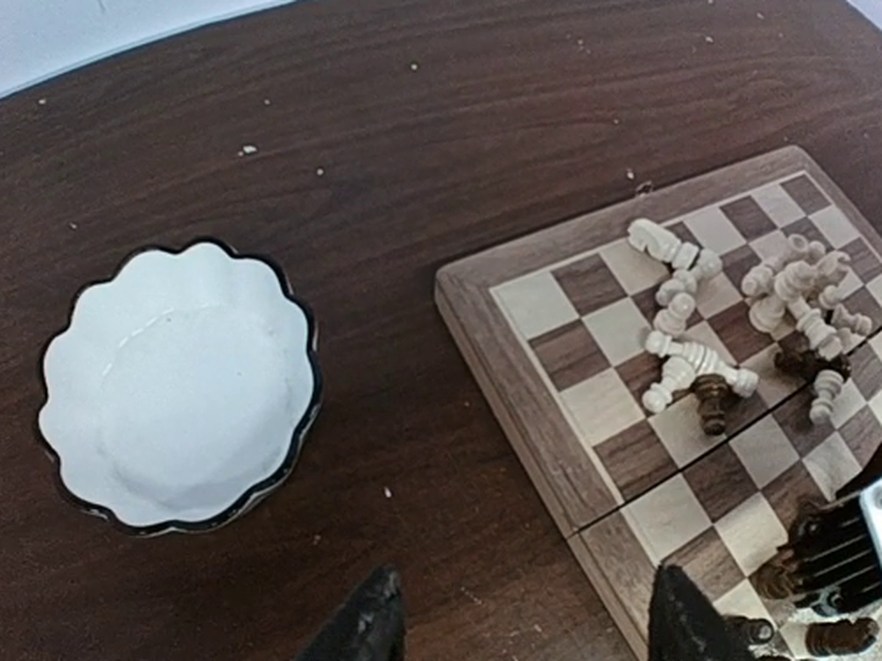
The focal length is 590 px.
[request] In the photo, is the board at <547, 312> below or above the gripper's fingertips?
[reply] above
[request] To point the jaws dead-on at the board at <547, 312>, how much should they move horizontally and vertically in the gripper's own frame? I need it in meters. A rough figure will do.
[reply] right by 0.01 meters, down by 0.04 meters
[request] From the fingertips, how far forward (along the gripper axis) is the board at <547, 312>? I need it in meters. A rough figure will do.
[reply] 0.20 meters
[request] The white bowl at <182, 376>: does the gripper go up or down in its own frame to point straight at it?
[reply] down
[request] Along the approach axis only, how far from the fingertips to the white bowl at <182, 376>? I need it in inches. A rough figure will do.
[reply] 6 inches
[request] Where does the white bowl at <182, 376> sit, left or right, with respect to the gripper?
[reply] left
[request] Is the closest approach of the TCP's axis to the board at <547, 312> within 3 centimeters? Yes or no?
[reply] no
